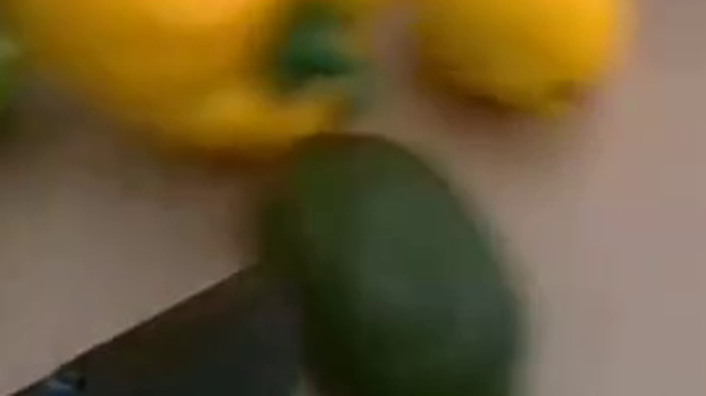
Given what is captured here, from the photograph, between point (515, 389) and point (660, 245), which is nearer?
point (515, 389)

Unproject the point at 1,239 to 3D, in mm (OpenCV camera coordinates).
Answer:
(-87, 10, 229)

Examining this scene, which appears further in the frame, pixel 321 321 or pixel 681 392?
pixel 681 392

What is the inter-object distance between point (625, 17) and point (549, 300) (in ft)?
0.294

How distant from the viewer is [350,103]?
0.707 feet

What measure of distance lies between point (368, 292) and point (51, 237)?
0.101m

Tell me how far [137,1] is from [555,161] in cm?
11.0

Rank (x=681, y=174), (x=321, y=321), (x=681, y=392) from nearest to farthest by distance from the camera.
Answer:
(x=321, y=321) → (x=681, y=392) → (x=681, y=174)

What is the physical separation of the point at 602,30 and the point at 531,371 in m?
0.084

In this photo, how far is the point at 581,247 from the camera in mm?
211

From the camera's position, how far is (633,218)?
0.698 feet

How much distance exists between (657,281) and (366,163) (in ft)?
0.269

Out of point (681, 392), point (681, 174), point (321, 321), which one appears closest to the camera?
point (321, 321)

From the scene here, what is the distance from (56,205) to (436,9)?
109 mm

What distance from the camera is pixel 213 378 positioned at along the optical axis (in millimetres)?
86

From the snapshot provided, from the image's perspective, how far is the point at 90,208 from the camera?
0.230 m

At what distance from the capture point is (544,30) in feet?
0.642

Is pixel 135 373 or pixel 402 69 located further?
pixel 402 69

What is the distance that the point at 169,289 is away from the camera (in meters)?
0.219

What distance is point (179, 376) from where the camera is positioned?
0.080 meters

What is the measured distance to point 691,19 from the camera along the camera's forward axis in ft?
0.773

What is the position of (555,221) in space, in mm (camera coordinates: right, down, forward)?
(52, 6, 215)

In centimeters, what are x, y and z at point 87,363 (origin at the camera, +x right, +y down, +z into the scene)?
(-2.4, 1.5, 8.3)
